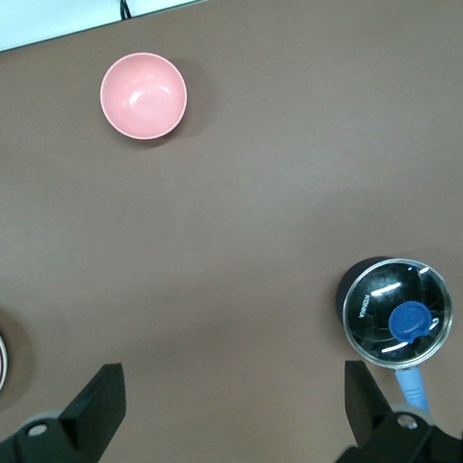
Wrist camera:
| the pink plate at (143,86) depth value | 25 inches |
| the pink plate at (143,86) width, estimated | 5 inches |
